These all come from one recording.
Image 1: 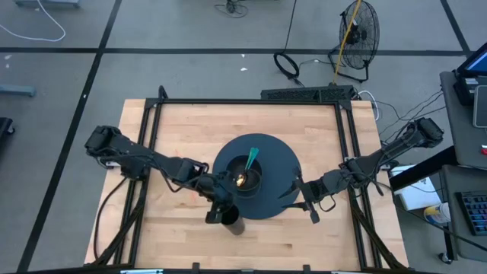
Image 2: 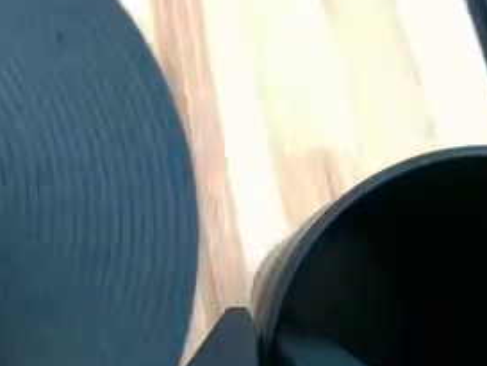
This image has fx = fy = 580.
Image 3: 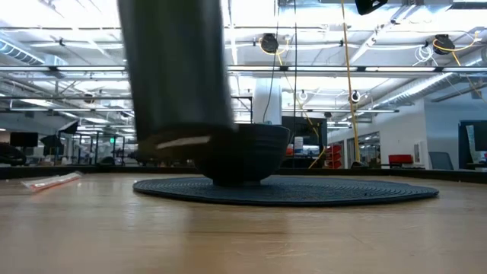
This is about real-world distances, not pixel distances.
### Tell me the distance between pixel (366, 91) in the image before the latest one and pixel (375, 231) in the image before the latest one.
7 inches

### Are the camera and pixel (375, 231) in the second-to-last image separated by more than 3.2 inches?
yes

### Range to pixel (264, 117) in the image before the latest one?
11 inches

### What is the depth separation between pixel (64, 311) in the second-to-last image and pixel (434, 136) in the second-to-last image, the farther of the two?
3 inches

